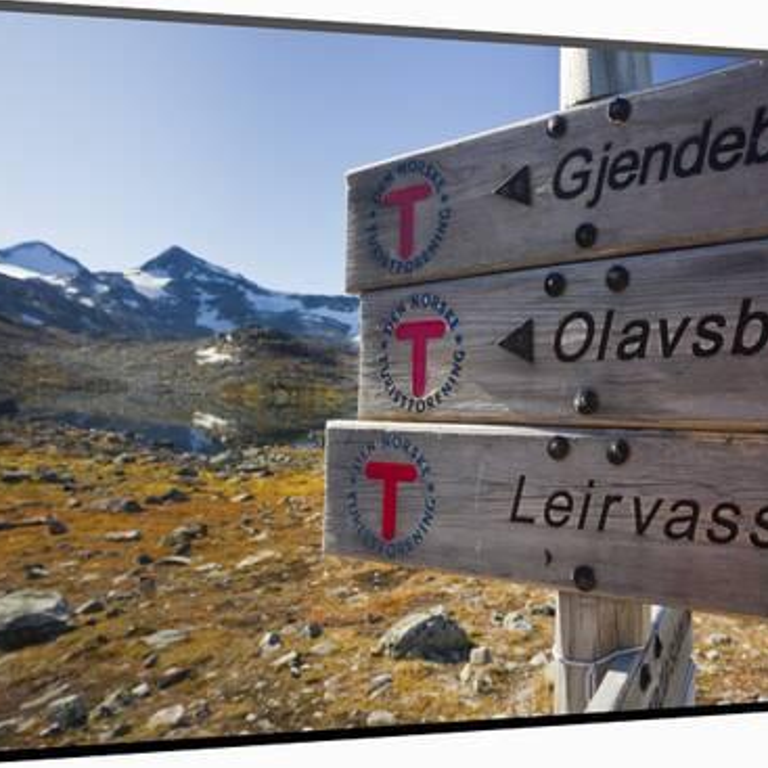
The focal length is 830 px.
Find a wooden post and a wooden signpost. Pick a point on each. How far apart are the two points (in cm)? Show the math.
Wooden post: pixel (597, 614), depth ≈ 83.8 cm
Wooden signpost: pixel (633, 363), depth ≈ 78.4 cm
Difference across the image ≈ 25.4 cm
Depth difference = 83.8 - 78.4 = 5.4 cm
Distance = √(difference across the image² + depth difference²) = √(25.4² + 5.4²) = 26.0 cm
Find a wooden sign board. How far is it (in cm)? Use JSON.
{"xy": [622, 515], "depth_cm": 78.0}
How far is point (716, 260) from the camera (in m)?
0.764
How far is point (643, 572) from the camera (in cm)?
77.9
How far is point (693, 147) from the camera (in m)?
0.771
